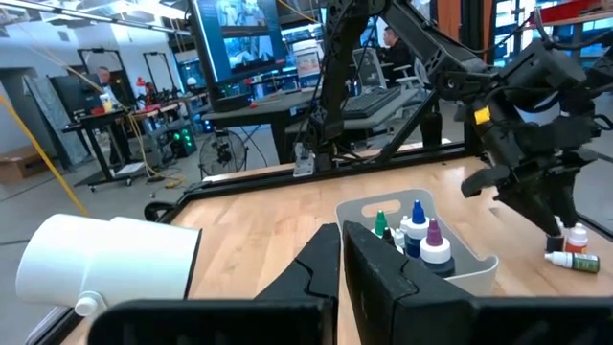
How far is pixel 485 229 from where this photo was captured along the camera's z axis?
47.2cm

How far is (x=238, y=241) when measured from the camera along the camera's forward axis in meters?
0.57

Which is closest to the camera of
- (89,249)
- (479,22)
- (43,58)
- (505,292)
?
(89,249)

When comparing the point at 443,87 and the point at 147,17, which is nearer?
the point at 443,87

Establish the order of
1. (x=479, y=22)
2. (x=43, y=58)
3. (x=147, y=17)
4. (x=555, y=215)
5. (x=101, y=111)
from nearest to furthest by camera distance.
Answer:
(x=555, y=215), (x=479, y=22), (x=101, y=111), (x=43, y=58), (x=147, y=17)

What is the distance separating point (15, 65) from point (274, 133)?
4.88 meters

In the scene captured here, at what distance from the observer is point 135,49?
15.840 ft

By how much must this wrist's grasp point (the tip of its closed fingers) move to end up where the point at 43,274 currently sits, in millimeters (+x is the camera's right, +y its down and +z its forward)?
(-255, 72, 174)

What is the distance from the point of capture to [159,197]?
10.835ft

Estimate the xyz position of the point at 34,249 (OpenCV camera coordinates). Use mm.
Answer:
(-256, 69, 285)

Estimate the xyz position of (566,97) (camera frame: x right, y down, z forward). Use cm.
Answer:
(30.7, -9.4, 36.6)

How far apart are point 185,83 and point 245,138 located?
224.7 centimetres

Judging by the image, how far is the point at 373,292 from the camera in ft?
0.24

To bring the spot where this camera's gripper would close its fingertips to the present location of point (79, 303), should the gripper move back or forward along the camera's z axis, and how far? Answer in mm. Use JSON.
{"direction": "forward", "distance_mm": 171}

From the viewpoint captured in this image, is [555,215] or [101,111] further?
[101,111]

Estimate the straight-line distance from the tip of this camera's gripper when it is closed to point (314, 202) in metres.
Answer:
0.56

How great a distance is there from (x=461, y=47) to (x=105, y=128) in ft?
14.92

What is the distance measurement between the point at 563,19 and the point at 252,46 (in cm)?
392.2

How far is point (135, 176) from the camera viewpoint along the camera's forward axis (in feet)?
13.75

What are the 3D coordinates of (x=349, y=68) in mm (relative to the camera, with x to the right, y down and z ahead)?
(83, -221, 639)

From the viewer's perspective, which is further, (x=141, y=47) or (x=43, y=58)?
(x=141, y=47)

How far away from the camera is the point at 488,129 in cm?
41.6

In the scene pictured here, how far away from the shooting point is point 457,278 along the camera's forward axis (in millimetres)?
282

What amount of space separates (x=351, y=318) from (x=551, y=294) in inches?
8.83

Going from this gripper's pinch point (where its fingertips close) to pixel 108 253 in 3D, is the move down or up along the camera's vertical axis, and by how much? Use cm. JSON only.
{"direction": "down", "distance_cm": 5.7}

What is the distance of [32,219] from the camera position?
3.29 meters

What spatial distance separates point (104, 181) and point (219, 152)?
5.861 ft
